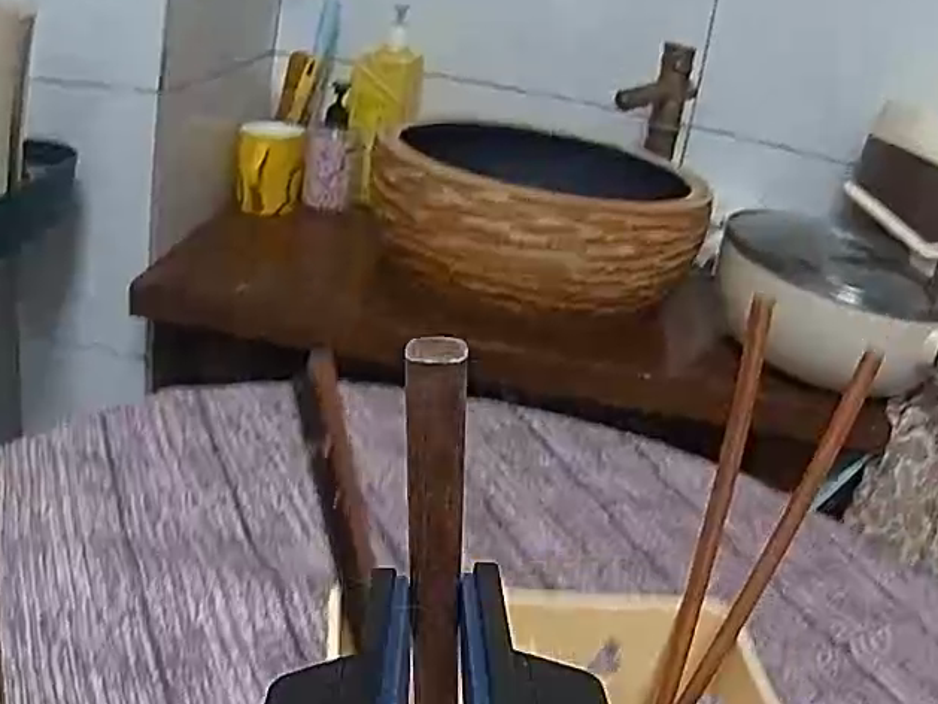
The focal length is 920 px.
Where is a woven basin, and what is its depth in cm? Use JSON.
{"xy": [527, 218], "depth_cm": 85.1}
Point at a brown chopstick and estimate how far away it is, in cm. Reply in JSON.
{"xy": [694, 588], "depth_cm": 30.9}
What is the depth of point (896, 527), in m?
0.879
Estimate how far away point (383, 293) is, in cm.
95.1
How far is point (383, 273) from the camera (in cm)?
100.1
